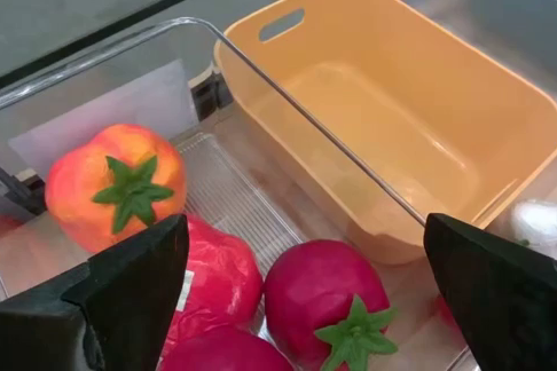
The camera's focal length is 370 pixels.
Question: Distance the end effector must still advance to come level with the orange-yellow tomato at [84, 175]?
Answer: Approximately 9.2 centimetres.

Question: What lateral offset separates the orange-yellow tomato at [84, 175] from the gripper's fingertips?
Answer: Estimate: 11.3 centimetres left.

